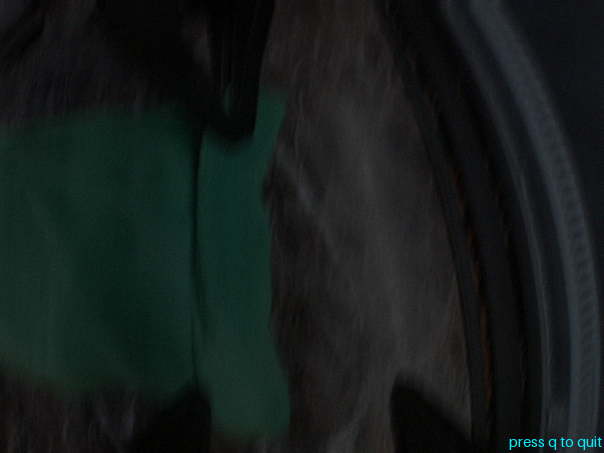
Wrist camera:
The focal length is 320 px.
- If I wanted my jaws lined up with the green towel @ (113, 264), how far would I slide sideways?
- Left: 0.093m.
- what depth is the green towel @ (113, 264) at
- Approximately 0.145m.
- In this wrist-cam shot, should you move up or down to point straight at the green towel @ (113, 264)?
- Up.
